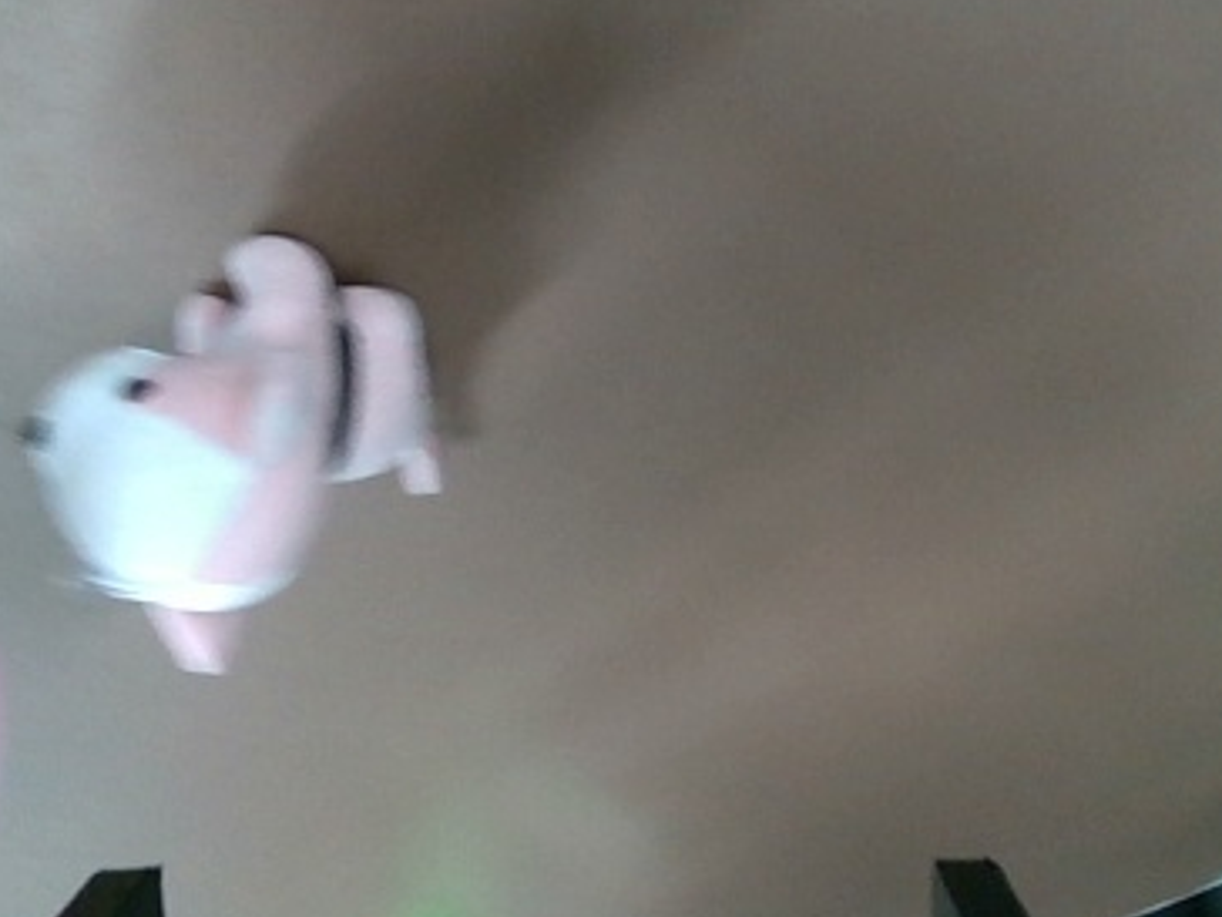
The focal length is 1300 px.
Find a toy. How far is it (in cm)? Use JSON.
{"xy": [193, 461], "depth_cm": 49.6}
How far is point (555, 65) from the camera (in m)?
0.54
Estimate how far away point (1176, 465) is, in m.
0.64
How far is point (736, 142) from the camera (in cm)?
55.4
